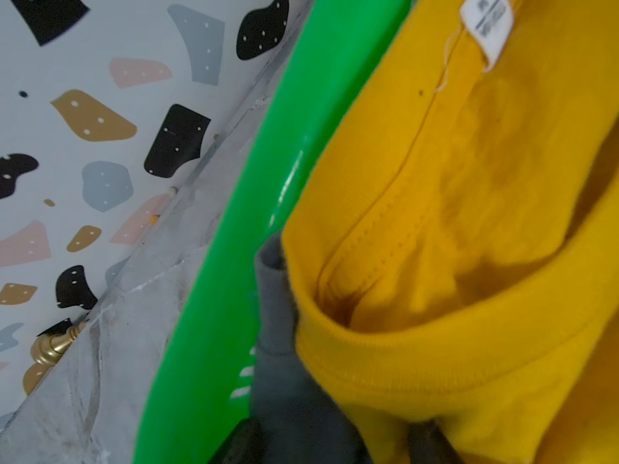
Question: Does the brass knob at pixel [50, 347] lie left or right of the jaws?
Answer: Left

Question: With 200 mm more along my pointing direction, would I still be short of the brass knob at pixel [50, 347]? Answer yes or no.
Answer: No

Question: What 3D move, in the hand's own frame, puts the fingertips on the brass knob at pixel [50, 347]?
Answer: Left 250 mm, then down 85 mm, then forward 132 mm

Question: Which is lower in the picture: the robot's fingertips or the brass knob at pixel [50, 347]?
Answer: The robot's fingertips

